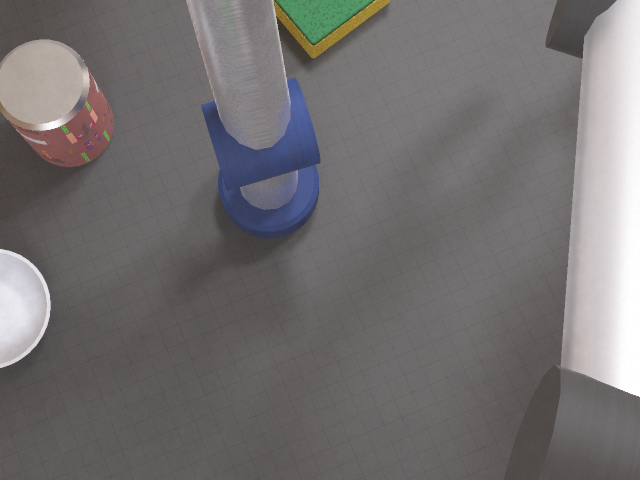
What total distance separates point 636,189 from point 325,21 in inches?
18.45

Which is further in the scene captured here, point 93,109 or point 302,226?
point 302,226

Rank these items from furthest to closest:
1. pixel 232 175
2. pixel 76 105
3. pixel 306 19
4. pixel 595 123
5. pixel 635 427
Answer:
pixel 306 19 → pixel 76 105 → pixel 232 175 → pixel 595 123 → pixel 635 427

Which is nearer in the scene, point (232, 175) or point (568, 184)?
point (232, 175)

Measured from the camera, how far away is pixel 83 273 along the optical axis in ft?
2.956

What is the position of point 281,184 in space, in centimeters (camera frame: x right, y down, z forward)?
(-2.9, -4.2, 81.4)

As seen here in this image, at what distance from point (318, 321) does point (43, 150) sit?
0.265 metres

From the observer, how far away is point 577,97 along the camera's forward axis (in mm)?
935

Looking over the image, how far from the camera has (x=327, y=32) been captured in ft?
2.978

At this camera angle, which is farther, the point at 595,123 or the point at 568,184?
the point at 568,184

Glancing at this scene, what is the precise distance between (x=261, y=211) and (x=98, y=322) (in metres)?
0.165

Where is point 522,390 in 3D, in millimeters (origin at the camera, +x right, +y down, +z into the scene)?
(167, 124, 883)

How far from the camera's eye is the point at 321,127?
928 millimetres

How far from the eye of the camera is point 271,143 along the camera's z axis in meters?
0.726

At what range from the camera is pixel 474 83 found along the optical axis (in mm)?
937

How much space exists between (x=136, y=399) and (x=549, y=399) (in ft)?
1.686

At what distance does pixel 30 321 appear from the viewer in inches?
34.92

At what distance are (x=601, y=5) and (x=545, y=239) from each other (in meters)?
0.355

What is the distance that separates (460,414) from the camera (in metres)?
0.879

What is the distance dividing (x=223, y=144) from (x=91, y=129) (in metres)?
0.184

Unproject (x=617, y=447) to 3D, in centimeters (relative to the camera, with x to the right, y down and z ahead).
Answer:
(11.2, 7.8, 40.4)

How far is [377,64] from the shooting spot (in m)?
0.940

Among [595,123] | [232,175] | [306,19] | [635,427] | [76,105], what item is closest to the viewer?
[635,427]
